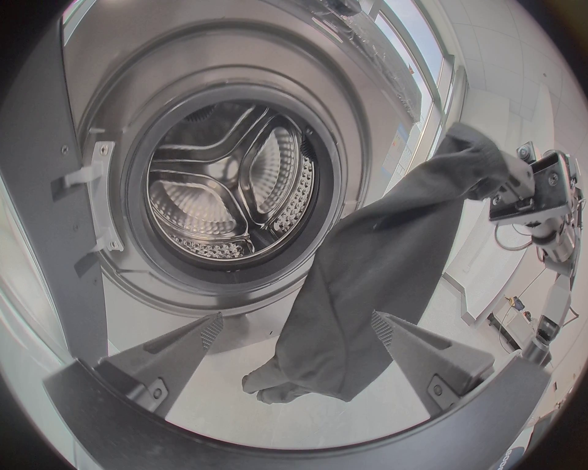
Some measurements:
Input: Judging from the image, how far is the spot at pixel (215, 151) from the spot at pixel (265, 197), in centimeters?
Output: I'd say 23.4 centimetres.
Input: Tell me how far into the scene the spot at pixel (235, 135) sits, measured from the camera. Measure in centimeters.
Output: Its depth is about 37.5 centimetres.
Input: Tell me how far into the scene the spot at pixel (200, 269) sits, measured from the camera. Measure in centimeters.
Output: Roughly 26.4 centimetres.
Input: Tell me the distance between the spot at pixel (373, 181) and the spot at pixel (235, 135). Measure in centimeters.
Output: About 36.9 centimetres, straight-line.
